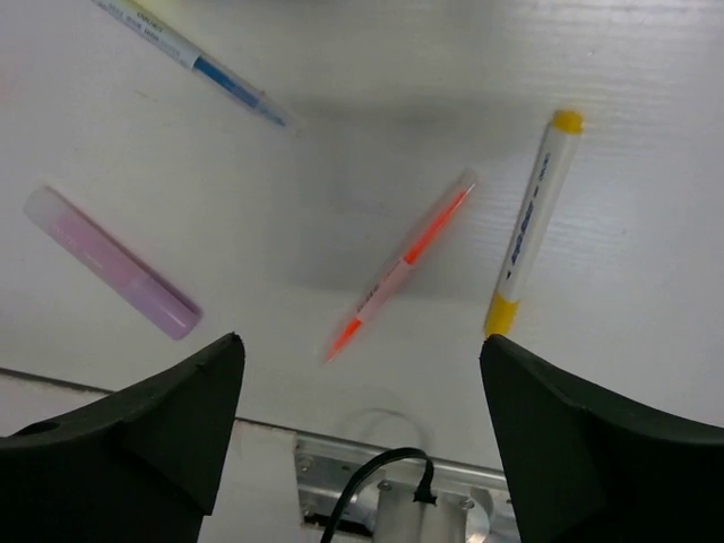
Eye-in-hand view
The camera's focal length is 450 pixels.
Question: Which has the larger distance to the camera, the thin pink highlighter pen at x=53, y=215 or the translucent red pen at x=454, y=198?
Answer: thin pink highlighter pen

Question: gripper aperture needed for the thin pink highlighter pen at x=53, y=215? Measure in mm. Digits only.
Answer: 22

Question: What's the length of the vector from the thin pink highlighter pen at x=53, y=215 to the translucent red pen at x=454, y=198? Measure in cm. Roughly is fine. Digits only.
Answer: 24

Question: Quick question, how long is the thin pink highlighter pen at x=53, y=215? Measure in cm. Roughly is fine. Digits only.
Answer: 12

